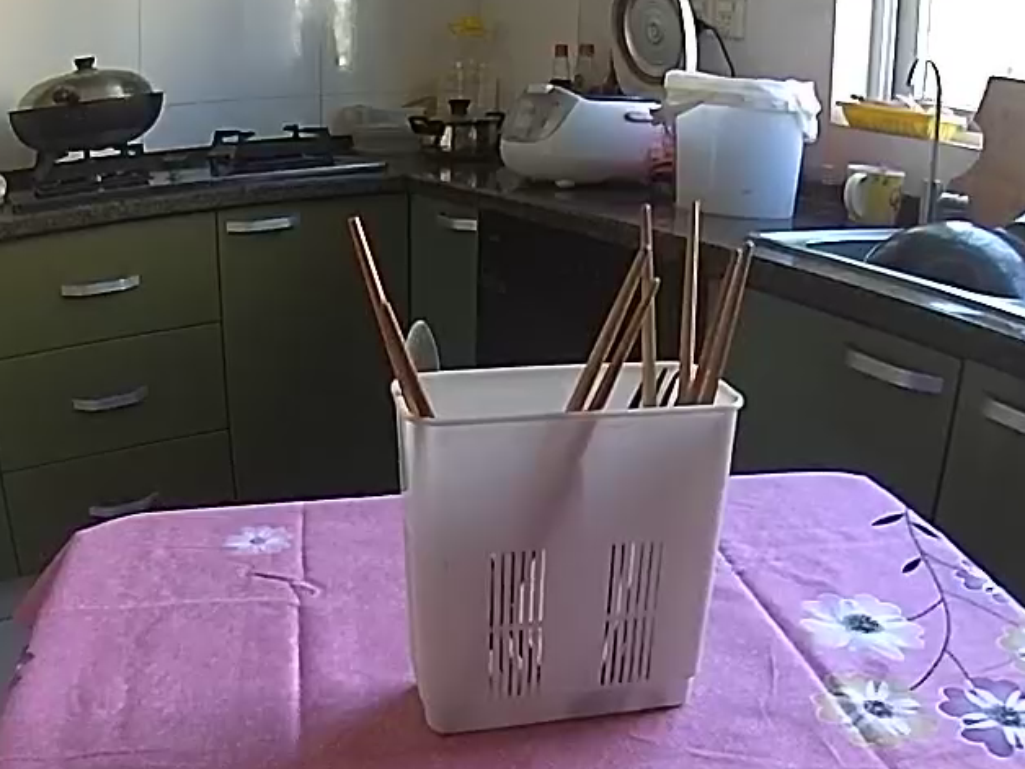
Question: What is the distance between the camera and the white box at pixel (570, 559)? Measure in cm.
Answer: 43.3

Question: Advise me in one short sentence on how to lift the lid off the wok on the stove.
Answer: Grasp the knob on top of the lid and lift it straight up, taking care in case it's hot.

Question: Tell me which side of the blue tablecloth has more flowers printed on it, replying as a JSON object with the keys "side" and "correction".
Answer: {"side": "right", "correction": "The tablecloth is pink, not blue."}

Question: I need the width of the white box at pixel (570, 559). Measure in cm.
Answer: 13.7

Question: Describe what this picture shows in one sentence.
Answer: A white plastic holder with chopsticks in it stands on a table with a pink floral cover, in a kitchen with green cabinets, a stove and a sink.

